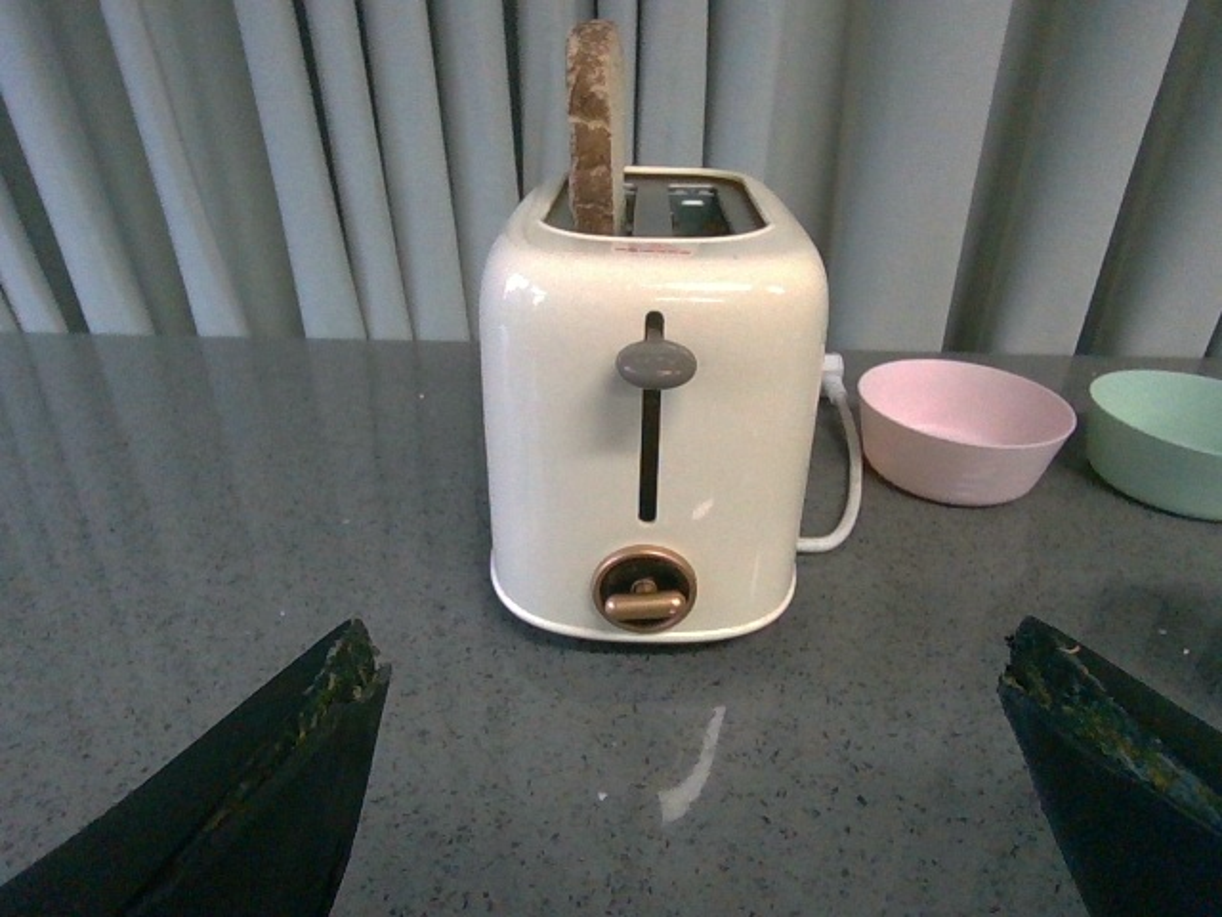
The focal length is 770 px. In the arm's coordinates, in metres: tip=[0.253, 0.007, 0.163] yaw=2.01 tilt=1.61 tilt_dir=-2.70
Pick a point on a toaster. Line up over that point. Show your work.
Toaster: pixel (652, 354)
Where the gripper would land: below the image
Offset right in the image: about 0.004 m
Offset up in the image: about 0.135 m
Image right, in the arm's axes = (cos(yaw), sin(yaw)) = (cos(2.01), sin(2.01)) = (-0.425, 0.905)
Image up, in the arm's axes = (-sin(yaw), cos(yaw)) = (-0.905, -0.425)
Move = offset right * image right + offset up * image up = 0.004 * (-0.425, 0.905) + 0.135 * (-0.905, -0.425) = (-0.124, -0.054) m
Target = tip + move = (0.253, 0.007) + (-0.124, -0.054) = (0.129, -0.047) m
Distance to move = sqrt((-0.124)^2 + (-0.054)^2) = 0.135 m
Lined up before moving (within 0.02 m)? 0.135 >= 0.02, so no
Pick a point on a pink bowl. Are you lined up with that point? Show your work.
Pink bowl: pixel (978, 453)
Where the gripper would land: below the image
Offset right in the image: about 0.182 m
Offset up in the image: about 0.263 m
Image right, in the arm's axes = (cos(yaw), sin(yaw)) = (cos(2.01), sin(2.01)) = (-0.425, 0.905)
Image up, in the arm's axes = (-sin(yaw), cos(yaw)) = (-0.905, -0.425)
Move = offset right * image right + offset up * image up = 0.182 * (-0.425, 0.905) + 0.263 * (-0.905, -0.425) = (-0.315, 0.053) m
Target = tip + move = (0.253, 0.007) + (-0.315, 0.053) = (-0.062, 0.060) m
Distance to move = sqrt((-0.315)^2 + 0.053^2) = 0.319 m
Lined up (within 0.02 m)? 0.319 >= 0.02, so no
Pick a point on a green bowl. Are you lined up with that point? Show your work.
Green bowl: pixel (1177, 459)
Where the gripper would land: below the image
Offset right in the image: about 0.289 m
Offset up in the image: about 0.267 m
Image right, in the arm's axes = (cos(yaw), sin(yaw)) = (cos(2.01), sin(2.01)) = (-0.425, 0.905)
Image up, in the arm's axes = (-sin(yaw), cos(yaw)) = (-0.905, -0.425)
Move = offset right * image right + offset up * image up = 0.289 * (-0.425, 0.905) + 0.267 * (-0.905, -0.425) = (-0.364, 0.148) m
Target = tip + move = (0.253, 0.007) + (-0.364, 0.148) = (-0.111, 0.155) m
Distance to move = sqrt((-0.364)^2 + 0.148^2) = 0.393 m
Lined up (within 0.02 m)? 0.393 >= 0.02, so no
